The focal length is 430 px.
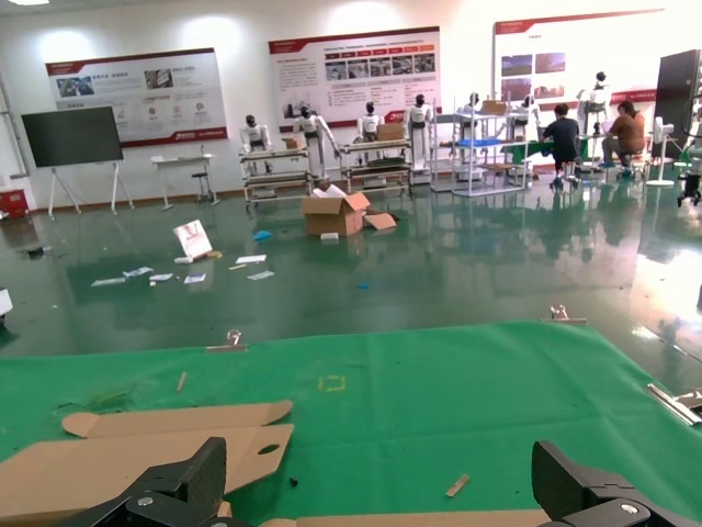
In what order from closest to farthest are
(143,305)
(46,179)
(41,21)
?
(143,305) → (41,21) → (46,179)

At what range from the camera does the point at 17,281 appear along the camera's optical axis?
12.603ft

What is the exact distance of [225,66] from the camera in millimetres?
6380

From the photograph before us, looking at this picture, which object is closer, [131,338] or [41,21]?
[131,338]

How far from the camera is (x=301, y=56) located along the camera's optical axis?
638.1cm

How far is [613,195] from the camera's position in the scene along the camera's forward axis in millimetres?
5412

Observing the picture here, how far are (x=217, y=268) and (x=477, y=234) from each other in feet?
8.361

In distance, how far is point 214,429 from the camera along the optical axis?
1.795ft

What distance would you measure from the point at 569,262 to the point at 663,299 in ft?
2.622

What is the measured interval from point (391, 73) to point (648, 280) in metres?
4.828

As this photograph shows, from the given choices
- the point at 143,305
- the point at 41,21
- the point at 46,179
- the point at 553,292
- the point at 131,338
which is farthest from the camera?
the point at 46,179

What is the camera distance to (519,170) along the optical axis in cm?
645.4

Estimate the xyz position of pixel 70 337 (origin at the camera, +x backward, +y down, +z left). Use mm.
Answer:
(-2699, 452, 1793)

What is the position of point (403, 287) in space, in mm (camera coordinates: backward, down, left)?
(-3157, 152, -364)

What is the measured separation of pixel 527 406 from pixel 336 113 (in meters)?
6.617

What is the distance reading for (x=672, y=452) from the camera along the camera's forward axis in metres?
0.449

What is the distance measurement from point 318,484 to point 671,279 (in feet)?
11.080

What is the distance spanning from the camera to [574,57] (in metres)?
6.033

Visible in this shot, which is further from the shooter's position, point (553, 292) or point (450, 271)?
point (450, 271)

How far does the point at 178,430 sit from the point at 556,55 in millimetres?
7065

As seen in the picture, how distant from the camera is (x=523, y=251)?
374.7 centimetres

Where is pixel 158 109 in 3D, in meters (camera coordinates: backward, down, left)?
(-6.479, -2.384, 2.959)

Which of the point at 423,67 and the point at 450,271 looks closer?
the point at 450,271
